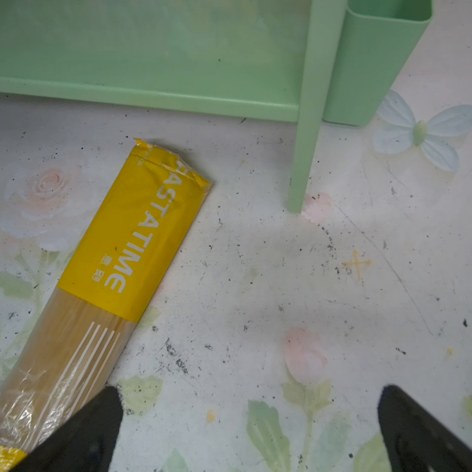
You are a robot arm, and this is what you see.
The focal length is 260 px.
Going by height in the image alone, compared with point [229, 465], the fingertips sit higher.
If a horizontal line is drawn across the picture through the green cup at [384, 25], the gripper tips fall below it.
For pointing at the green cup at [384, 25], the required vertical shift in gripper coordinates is up.
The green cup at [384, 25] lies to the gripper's right.
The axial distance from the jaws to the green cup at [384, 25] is 17 centimeters.
